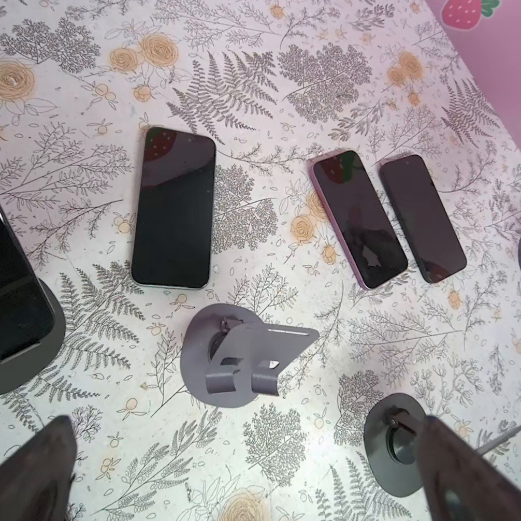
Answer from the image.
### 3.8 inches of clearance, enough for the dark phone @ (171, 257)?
yes

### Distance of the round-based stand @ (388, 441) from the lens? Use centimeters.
33.2 centimeters

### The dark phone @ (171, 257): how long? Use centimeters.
14.0 centimeters

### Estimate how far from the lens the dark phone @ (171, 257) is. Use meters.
0.307 meters

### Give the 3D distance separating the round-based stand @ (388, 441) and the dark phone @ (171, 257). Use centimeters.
26.3 centimeters

